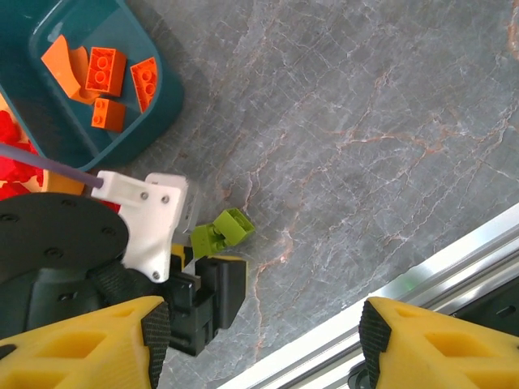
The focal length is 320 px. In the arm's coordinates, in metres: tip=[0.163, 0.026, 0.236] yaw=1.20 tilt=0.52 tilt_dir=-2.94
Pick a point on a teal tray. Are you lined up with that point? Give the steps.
Teal tray: pixel (54, 121)
Spot straight below the gripper: (332, 223)
Offset right in the image ~ -0.314 m
Offset up in the image ~ 0.111 m
Image right, in the arm's axes = (cos(yaw), sin(yaw)) = (cos(1.20), sin(1.20)) = (0.362, 0.932)
Image up, in the arm's axes = (-sin(yaw), cos(yaw)) = (-0.932, 0.362)
Move = offset right * image right + offset up * image up = -0.314 * (0.362, 0.932) + 0.111 * (-0.932, 0.362) = (-0.217, -0.252) m
Target = tip + move = (0.163, 0.026) + (-0.217, -0.252) = (-0.054, -0.226) m
Distance to move = sqrt((-0.217)**2 + (-0.252)**2) = 0.333 m
Lined up (within 0.02 m)? 0.333 >= 0.02, so no
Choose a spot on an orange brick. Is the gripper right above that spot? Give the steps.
Orange brick: pixel (109, 113)
Spot straight below the gripper: (332, 223)
Offset right in the image ~ -0.237 m
Offset up in the image ~ 0.116 m
Image right, in the arm's axes = (cos(yaw), sin(yaw)) = (cos(1.20), sin(1.20)) = (0.362, 0.932)
Image up, in the arm's axes = (-sin(yaw), cos(yaw)) = (-0.932, 0.362)
Move = offset right * image right + offset up * image up = -0.237 * (0.362, 0.932) + 0.116 * (-0.932, 0.362) = (-0.194, -0.179) m
Target = tip + move = (0.163, 0.026) + (-0.194, -0.179) = (-0.031, -0.153) m
Distance to move = sqrt((-0.194)**2 + (-0.179)**2) = 0.264 m
Lined up (within 0.02 m)? 0.264 >= 0.02, so no
